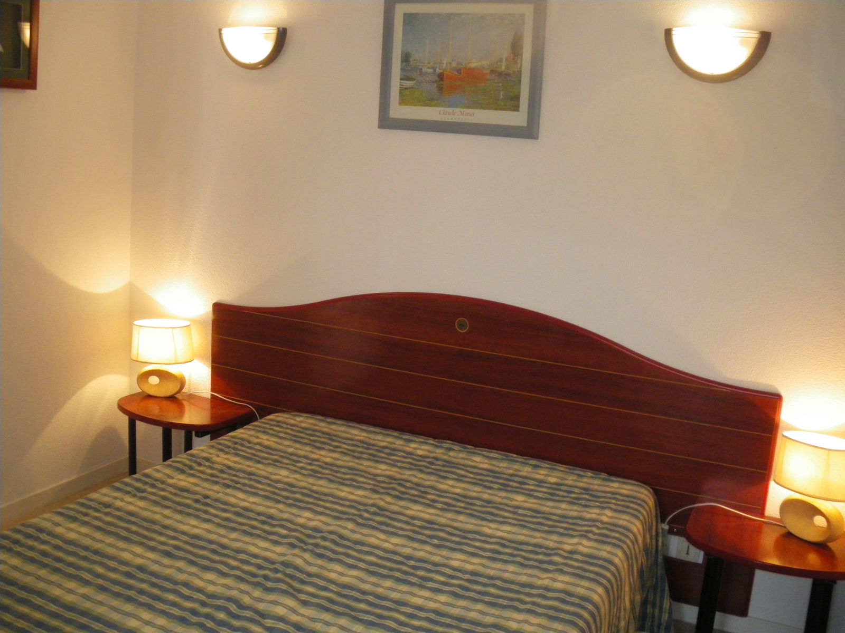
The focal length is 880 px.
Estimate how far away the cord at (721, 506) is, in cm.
276.6
